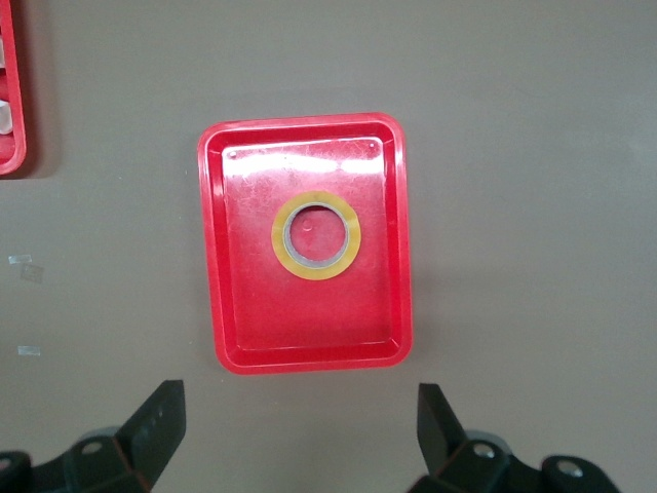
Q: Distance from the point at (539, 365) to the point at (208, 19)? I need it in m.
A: ~0.657 m
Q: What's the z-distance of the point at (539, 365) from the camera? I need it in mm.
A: Around 565 mm.
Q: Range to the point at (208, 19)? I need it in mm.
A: Depth: 517 mm.
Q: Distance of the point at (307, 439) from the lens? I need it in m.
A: Around 0.576 m.
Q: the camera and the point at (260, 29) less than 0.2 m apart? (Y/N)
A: N
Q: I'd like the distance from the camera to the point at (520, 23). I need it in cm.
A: The depth is 51.8 cm.
